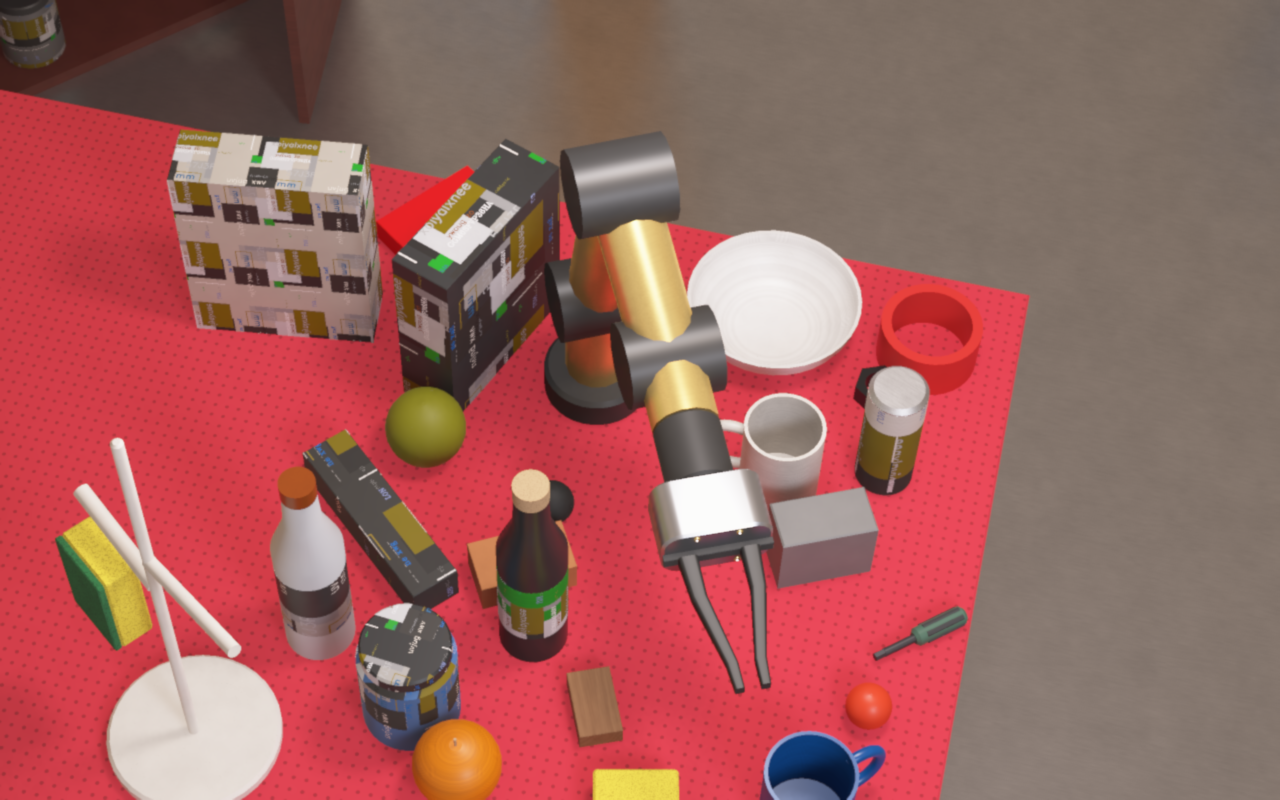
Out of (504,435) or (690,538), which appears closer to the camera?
(690,538)

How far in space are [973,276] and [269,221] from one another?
1.252 metres

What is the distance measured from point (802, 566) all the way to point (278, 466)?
1.591 feet

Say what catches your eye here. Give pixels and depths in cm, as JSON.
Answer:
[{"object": "block", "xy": [822, 537], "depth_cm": 203.4}, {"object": "ball", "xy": [425, 427], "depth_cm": 209.5}]

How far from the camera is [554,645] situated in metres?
2.025

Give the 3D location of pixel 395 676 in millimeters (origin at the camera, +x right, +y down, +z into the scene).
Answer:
(-196, 222, 1895)

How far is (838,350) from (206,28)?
1453 mm

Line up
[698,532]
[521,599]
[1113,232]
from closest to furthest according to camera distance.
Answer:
[698,532] < [521,599] < [1113,232]

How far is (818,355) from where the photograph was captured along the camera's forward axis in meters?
2.218

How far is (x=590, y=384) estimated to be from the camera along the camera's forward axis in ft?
7.089

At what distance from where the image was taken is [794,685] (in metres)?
2.030

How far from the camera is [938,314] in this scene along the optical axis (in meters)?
2.248

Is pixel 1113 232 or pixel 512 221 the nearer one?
pixel 512 221

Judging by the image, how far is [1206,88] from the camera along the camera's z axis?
10.806 ft

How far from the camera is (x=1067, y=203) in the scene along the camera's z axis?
3.164 metres

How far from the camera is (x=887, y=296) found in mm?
2280

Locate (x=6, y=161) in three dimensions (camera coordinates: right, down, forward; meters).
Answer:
(-0.630, -0.237, 2.349)

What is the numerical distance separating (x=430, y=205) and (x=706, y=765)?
642 mm
